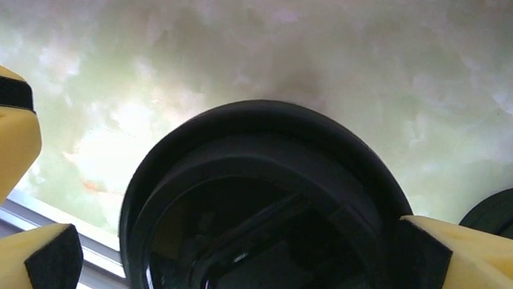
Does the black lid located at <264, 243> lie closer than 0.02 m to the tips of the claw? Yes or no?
yes

